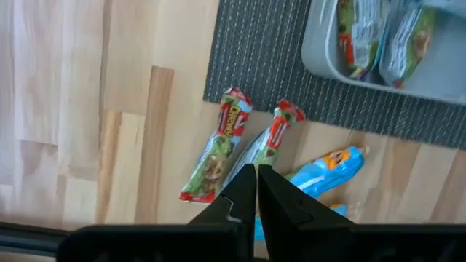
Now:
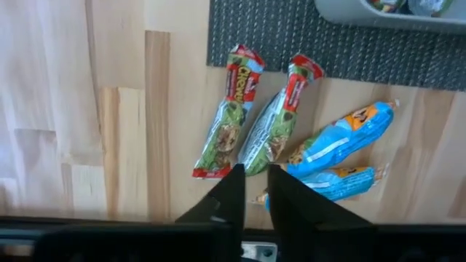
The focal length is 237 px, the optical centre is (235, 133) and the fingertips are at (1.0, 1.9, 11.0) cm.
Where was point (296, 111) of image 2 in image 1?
[278, 149]
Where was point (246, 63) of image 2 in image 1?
[237, 103]
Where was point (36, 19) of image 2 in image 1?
[58, 48]
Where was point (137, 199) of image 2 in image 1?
[126, 215]
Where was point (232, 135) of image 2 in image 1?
[219, 165]
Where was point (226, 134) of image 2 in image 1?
[213, 164]
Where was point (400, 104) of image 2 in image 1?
[370, 150]
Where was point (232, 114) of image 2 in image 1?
[221, 146]
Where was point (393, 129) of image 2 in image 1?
[365, 172]
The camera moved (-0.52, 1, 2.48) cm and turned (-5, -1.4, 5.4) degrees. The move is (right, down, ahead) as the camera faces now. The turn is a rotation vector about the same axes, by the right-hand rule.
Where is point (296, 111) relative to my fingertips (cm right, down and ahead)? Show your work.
Same point in image 1: (278, 149)
Lens distortion: small
Corrected for the turn = (278, 149) rotated by (5, 1.4, -5.4) degrees = (284, 124)
Disparity in y = 124 − 111 = 13 px
Pixels from centre = 124 − 133 = -9 px
Depth = (focal length × move down − pixels from centre × move ahead) / disparity = (237 × 1 − (-9) × 2.48) / 13 = (237 − (-22.32)) / 13 = 259.32 / 13 = 19.9 cm
Right of the camera = (x − centre x) × depth / focal length = (296 − 235) × 19.9 / 237 = 5.1 cm
Down from the camera = (y − centre y) × depth / focal length = (111 − 133) × 19.9 / 237 = -1.8 cm
Offset = (right, down, depth) − fingertips = (5.1, -1.8, 19.9) − (1.0, 1.9, 11.0) = (4.1, -3.7, 8.9) cm
Between the fingers? no
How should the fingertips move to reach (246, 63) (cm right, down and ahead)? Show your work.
Same point in image 1: (237, 103)
Lens distortion: small
Corrected for the turn = (237, 103) rotated by (5, 1.4, -5.4) degrees = (239, 81)
Disparity in y = 81 − 63 = 18 px
Pixels from centre = 81 − 133 = -52 px
Depth = (focal length × move down − pixels from centre × move ahead) / disparity = (237 × 1 − (-52) × 2.48) / 18 = (237 − (-128.96)) / 18 = 365.96 / 18 = 20.3 cm
Right of the camera = (x − centre x) × depth / focal length = (246 − 235) × 20.3 / 237 = 0.9 cm
Down from the camera = (y − centre y) × depth / focal length = (63 − 133) × 20.3 / 237 = -6.0 cm
Offset = (right, down, depth) − fingertips = (0.9, -6.0, 20.3) − (1.0, 1.9, 11.0) = (-0.1, -7.9, 9.3) cm
Between the fingers? no
